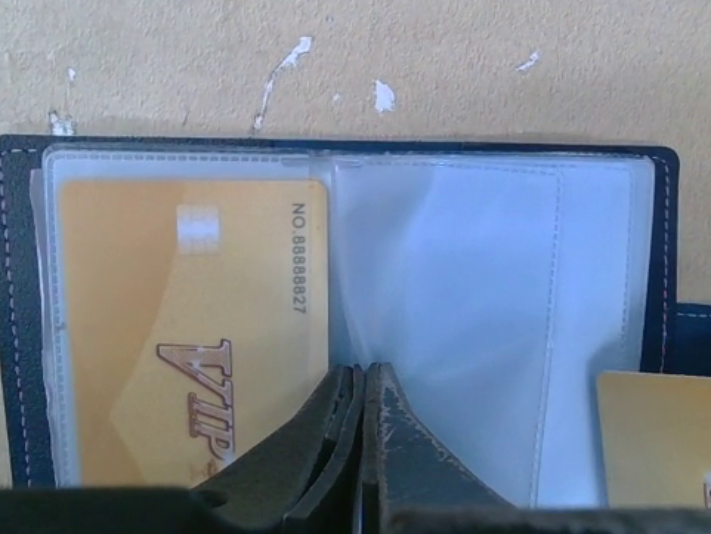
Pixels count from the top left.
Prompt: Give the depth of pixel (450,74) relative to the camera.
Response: Somewhere near 149 millimeters.

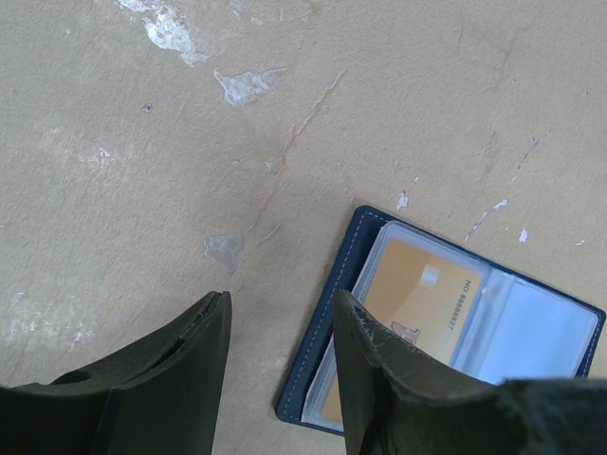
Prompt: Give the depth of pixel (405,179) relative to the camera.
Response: Somewhere near 191 millimeters.

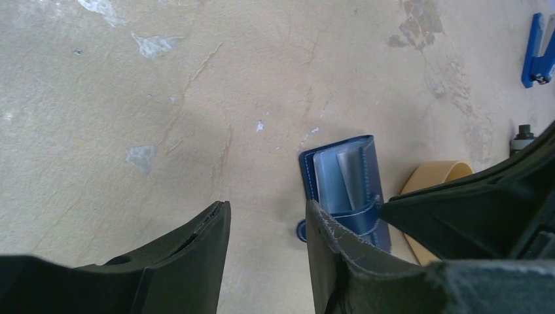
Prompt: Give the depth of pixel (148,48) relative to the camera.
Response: Somewhere near 171 millimeters.

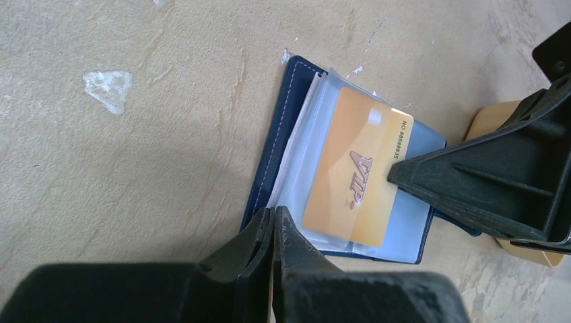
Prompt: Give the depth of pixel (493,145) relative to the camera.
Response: Somewhere near 167 millimeters.

